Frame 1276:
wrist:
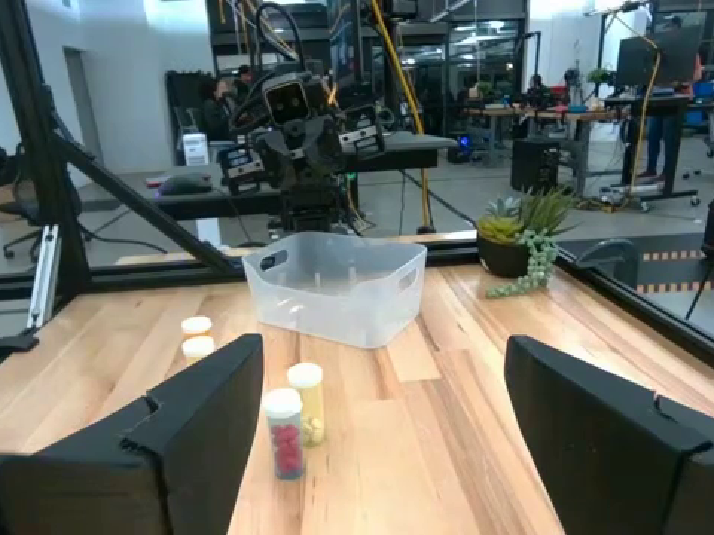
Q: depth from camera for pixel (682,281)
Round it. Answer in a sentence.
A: The depth is 266 cm.
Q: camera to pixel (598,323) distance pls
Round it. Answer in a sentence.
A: I'd estimate 56 cm.
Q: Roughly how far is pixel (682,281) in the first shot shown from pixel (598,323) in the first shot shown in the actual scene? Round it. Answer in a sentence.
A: My estimate is 258 cm.
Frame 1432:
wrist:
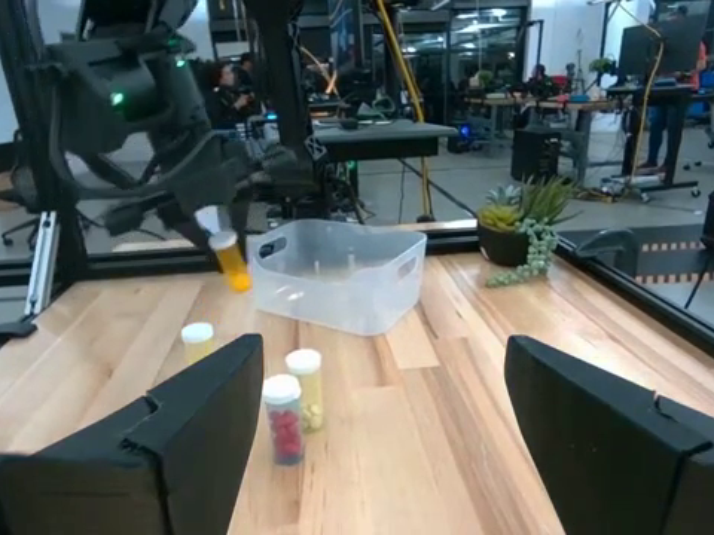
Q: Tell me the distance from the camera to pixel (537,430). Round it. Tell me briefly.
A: Depth: 9 cm.
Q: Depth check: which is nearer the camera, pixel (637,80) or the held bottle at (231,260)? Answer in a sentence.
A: The held bottle at (231,260) is in front.
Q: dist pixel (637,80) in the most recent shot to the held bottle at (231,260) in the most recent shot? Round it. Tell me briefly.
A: About 412 cm apart.
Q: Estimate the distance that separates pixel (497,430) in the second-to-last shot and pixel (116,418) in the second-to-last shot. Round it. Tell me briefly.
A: Best guess: 37 cm.
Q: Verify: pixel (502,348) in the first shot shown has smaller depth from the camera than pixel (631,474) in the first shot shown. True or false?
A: False
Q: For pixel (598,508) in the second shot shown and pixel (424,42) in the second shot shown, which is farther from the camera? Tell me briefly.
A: Looks like pixel (424,42) in the second shot shown.
